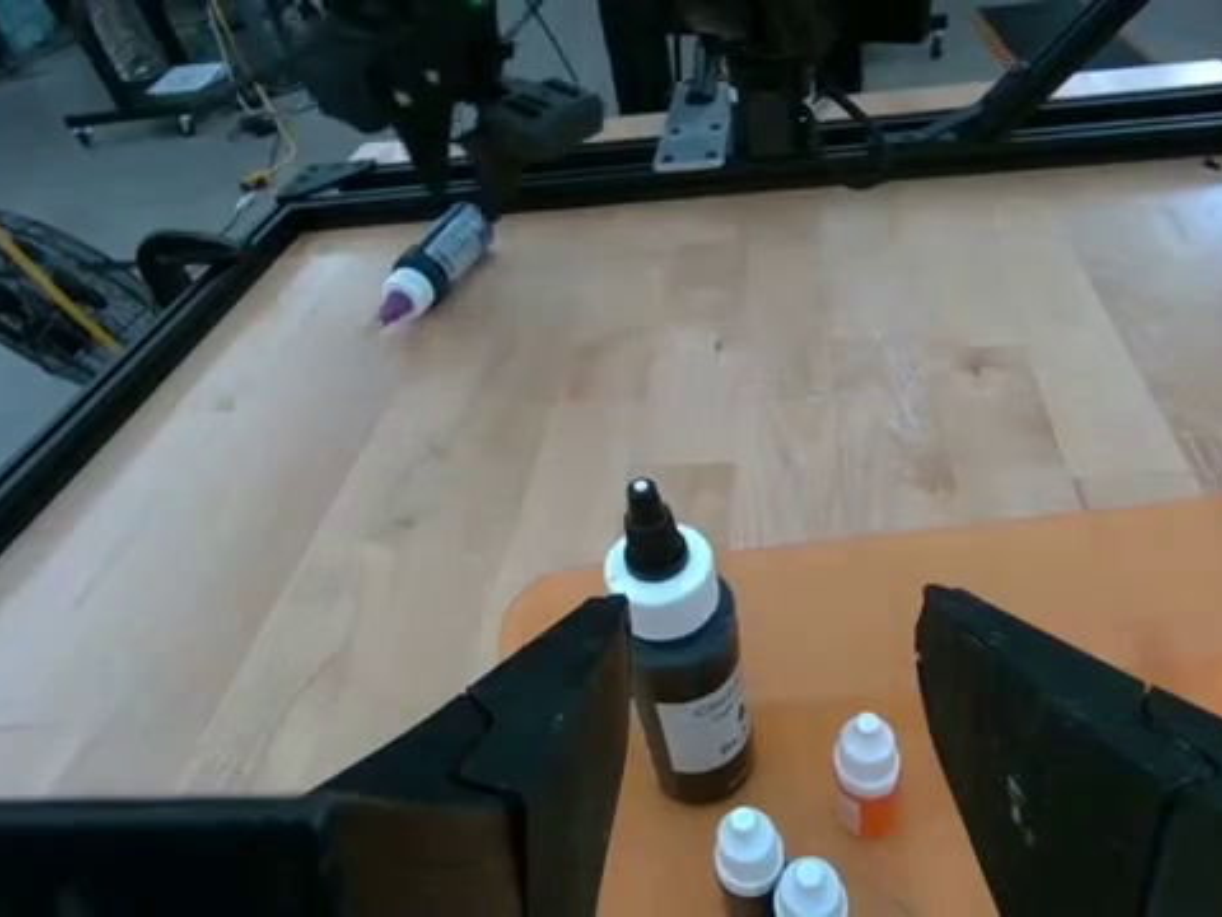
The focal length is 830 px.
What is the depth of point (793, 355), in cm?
42.7
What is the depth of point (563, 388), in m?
0.43
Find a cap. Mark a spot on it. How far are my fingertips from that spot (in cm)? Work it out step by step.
Where the fingertips would meet: pixel (768, 611), depth ≈ 11.0 cm
Cap: pixel (749, 854), depth ≈ 20.3 cm
Forward = object depth - fingertip depth = 20.3 - 11.0 = 9.3 cm
Right of the fingertips ≈ 0.4 cm
Down from the fingertips ≈ 7.7 cm
Total distance = sqrt(forward^2 + right^2 + down^2) = sqrt(9.3^2 + 0.4^2 + 7.7^2) = 12.1 cm
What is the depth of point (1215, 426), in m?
0.35
